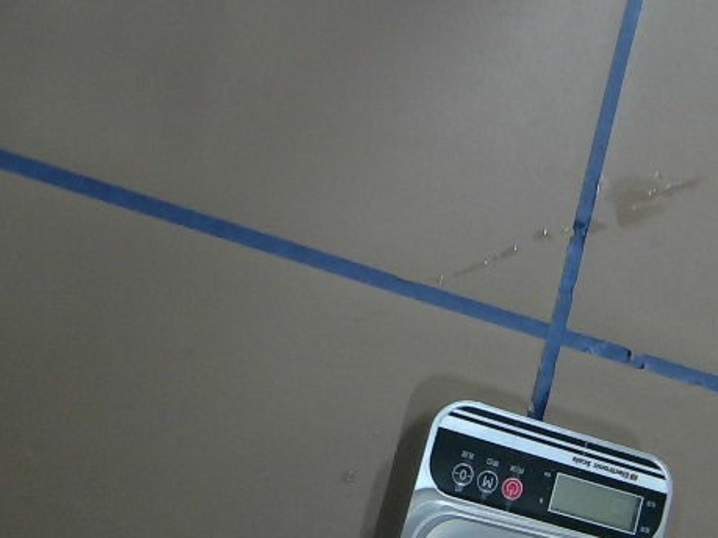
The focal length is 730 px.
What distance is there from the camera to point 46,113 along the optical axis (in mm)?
379

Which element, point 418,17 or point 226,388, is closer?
point 226,388

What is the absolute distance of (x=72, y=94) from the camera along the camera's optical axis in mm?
382

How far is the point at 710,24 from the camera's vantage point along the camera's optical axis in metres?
0.453

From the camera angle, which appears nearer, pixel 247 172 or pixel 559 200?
pixel 247 172

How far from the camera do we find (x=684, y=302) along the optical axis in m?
0.443

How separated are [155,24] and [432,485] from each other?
0.290 m

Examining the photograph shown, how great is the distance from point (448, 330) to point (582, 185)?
0.120 metres

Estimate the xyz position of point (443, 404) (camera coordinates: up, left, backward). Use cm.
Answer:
(-7.6, -4.8, -41.3)

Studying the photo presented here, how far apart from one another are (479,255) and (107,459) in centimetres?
22.9

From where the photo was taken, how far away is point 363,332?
40.6 centimetres

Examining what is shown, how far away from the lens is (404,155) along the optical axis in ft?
1.356

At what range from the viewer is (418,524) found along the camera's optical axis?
0.382 metres

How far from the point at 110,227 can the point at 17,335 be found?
7.1 cm

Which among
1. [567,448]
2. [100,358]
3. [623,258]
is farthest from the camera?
[623,258]

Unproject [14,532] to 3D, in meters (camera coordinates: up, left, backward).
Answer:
(-0.132, 0.173, -0.370)

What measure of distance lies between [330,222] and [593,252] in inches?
6.24

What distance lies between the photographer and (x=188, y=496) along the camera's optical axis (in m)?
0.386

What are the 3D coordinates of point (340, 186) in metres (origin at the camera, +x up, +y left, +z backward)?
(0.046, 0.011, -0.406)

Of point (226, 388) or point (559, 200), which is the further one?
point (559, 200)

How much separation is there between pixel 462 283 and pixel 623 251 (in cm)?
10.3

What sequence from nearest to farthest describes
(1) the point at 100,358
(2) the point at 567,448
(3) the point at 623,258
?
(1) the point at 100,358, (2) the point at 567,448, (3) the point at 623,258

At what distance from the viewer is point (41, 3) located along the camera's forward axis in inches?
14.98
